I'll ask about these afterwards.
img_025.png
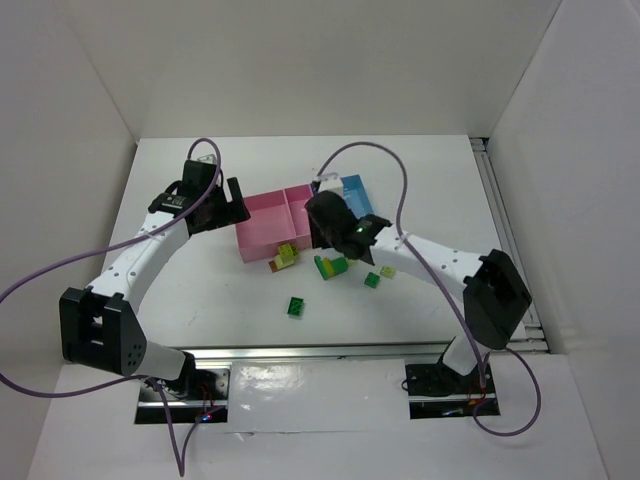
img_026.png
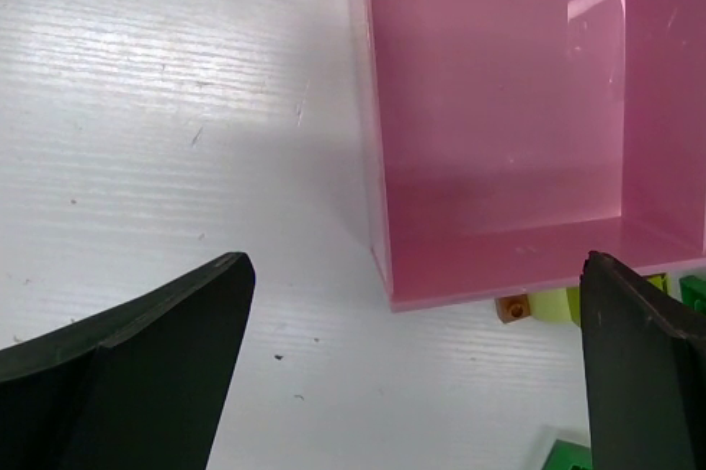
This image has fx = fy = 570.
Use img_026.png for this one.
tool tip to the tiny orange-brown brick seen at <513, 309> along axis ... 7.4 cm
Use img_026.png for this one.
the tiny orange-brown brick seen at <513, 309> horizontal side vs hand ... Right
